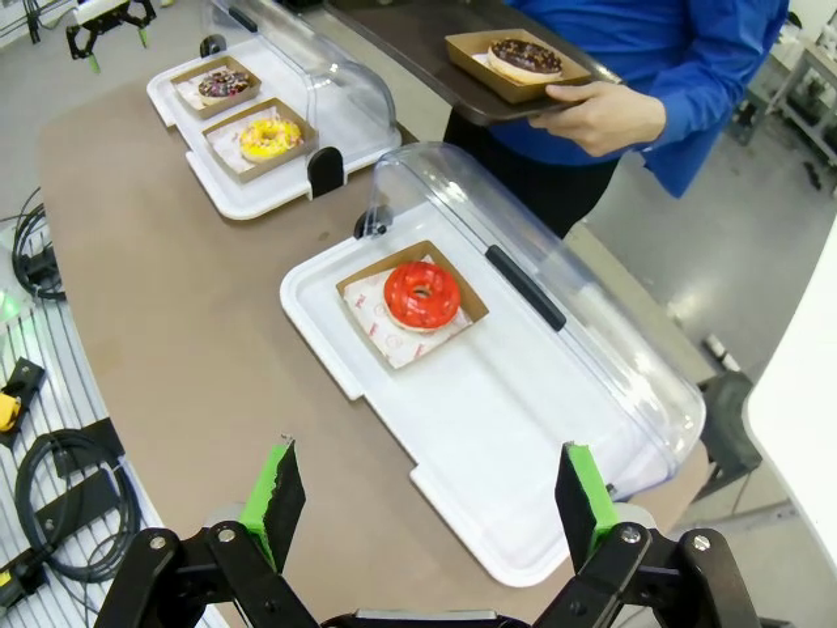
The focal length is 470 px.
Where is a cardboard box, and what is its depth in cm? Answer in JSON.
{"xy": [466, 45], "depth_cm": 45.2}
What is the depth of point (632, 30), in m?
0.532
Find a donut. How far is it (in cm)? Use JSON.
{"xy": [423, 297], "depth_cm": 56.4}
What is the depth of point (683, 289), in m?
1.930
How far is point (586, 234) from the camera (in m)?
1.856
